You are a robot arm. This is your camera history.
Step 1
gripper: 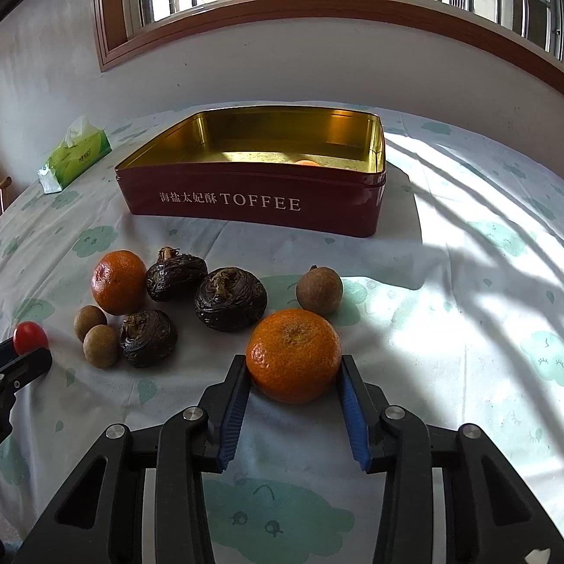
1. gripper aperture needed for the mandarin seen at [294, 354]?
~39 mm
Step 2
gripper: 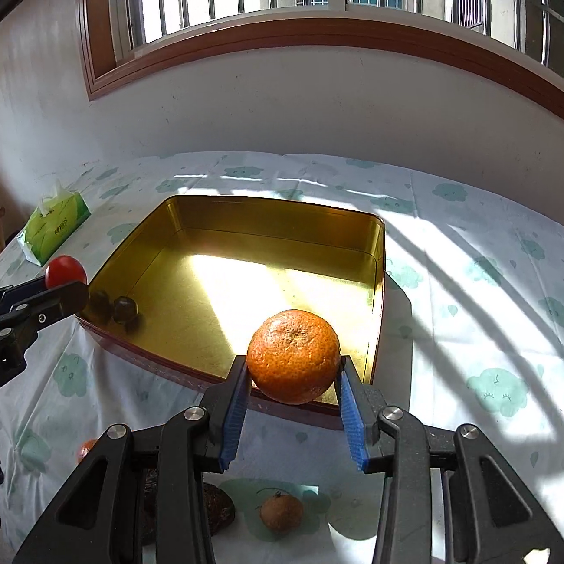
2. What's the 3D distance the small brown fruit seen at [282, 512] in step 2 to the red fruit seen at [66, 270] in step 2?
~187 mm
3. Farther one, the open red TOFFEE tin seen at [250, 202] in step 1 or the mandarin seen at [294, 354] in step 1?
the open red TOFFEE tin
